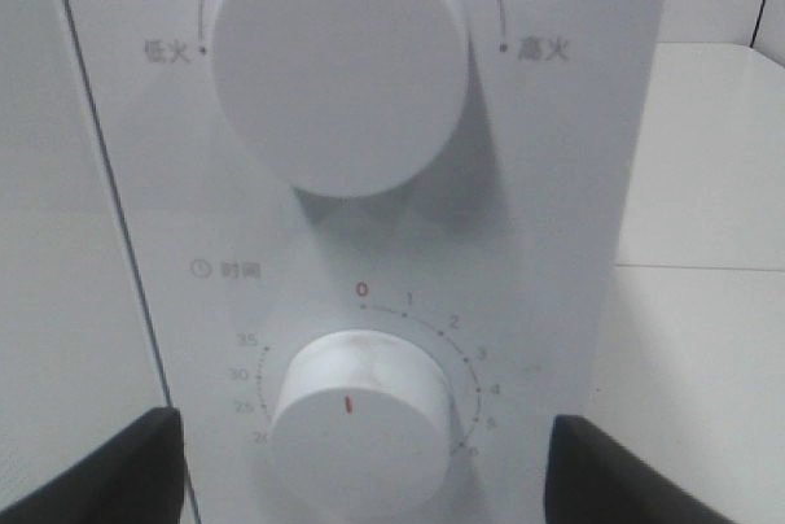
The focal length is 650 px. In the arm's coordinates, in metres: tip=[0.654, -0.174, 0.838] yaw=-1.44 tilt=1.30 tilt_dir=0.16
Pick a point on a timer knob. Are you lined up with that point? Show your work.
Timer knob: at (362, 420)
Spot straight below the gripper: (371, 456)
Error right in the image ≈ -0.001 m
Error up in the image ≈ 0.004 m
Image right, in the arm's axes = (cos(yaw), sin(yaw)) = (cos(-1.44), sin(-1.44)) = (0.130, -0.991)
Image up, in the arm's axes = (-sin(yaw), cos(yaw)) = (0.991, 0.130)
Move = error right × image right + error up × image up = -0.001 × (0.130, -0.991) + 0.004 × (0.991, 0.130) = (0.004, 0.002) m
Target = tip + move = (0.654, -0.174) + (0.004, 0.002) = (0.658, -0.172) m
Length of the move = √(0.004² + 0.002²) = 0.004 m
Lined up (within 0.02 m)? 0.004 < 0.02, so yes
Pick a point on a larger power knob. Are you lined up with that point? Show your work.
Larger power knob: at (340, 77)
Spot straight below the gripper: (371, 456)
Error right in the image ≈ 0.000 m
Error up in the image ≈ 0.009 m
Image right, in the arm's axes = (cos(yaw), sin(yaw)) = (cos(-1.44), sin(-1.44)) = (0.130, -0.991)
Image up, in the arm's axes = (-sin(yaw), cos(yaw)) = (0.991, 0.130)
Move = error right × image right + error up × image up = 0.000 × (0.130, -0.991) + 0.009 × (0.991, 0.130) = (0.009, 0.001) m
Target = tip + move = (0.654, -0.174) + (0.009, 0.001) = (0.663, -0.173) m
Length of the move = √(0.009² + 0.001²) = 0.009 m
Lined up (within 0.02 m)? 0.009 < 0.02, so yes
